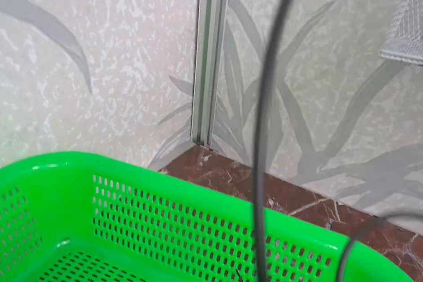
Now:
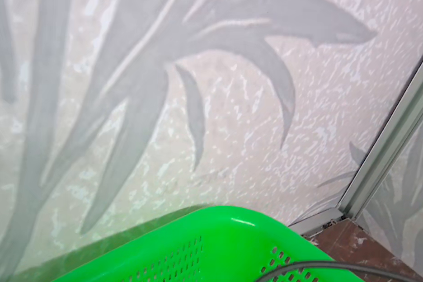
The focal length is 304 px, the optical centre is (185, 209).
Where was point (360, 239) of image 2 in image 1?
[206, 157]
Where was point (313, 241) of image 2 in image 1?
[163, 171]
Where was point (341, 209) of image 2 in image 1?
[194, 140]
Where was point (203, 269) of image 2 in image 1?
[38, 219]
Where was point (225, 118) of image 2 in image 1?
[1, 72]
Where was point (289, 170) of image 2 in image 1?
[115, 113]
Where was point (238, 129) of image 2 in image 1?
[26, 81]
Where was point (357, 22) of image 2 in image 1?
out of view
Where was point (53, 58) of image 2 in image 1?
out of view
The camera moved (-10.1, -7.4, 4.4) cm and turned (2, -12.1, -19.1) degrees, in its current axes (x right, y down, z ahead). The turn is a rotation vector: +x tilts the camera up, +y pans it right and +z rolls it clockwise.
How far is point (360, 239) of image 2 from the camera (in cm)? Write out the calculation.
Same point in image 1: (206, 157)
Lens distortion: small
Corrected for the turn = (206, 157) rotated by (-2, 12.1, 19.1) degrees = (286, 187)
Shift in x = 286 − 360 = -74 px
Pixels from centre = 286 − 185 = 101 px
Depth = (focal length × move right − pixels from centre × move ahead) ÷ shift = (304 × (-10.1) − 101 × 4.4) ÷ (-74) = (-3070.4 − 444.4) ÷ (-74) = -3514.8 ÷ (-74) = 47.5 cm
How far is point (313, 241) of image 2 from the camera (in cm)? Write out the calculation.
Same point in image 1: (163, 171)
Lens distortion: small
Corrected for the turn = (163, 171) rotated by (-2, 12.1, 19.1) degrees = (238, 187)
Shift in x = 238 − 313 = -75 px
Pixels from centre = 238 − 185 = 53 px
Depth = (focal length × move right − pixels from centre × move ahead) ÷ shift = (304 × (-10.1) − 53 × 4.4) ÷ (-75) = (-3070.4 − 233.2) ÷ (-75) = -3303.6 ÷ (-75) = 44.0 cm
